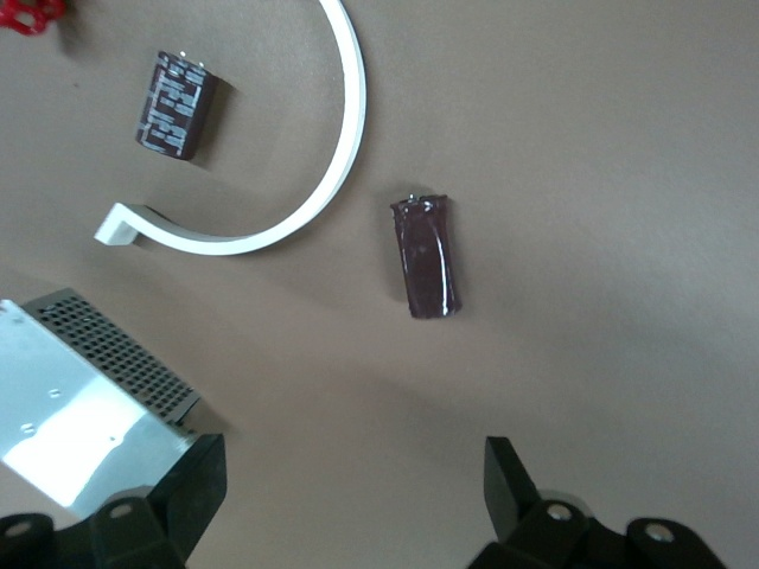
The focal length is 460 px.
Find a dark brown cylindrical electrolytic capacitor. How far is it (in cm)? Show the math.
Location: (420, 216)
Opposite edges: (418, 197), (434, 317)
Apparent span = √((434 - 418)² + (317 - 197)²) = 121 px
Physical span ≈ 6.4 cm
Depth = focal length · physical span / apparent span = 460 · 6.4 / 121 = 24.3 cm
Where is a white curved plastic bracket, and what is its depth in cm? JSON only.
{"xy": [125, 222], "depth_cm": 24.5}
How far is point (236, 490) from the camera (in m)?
0.310
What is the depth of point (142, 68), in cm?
24.2
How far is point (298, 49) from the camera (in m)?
0.232
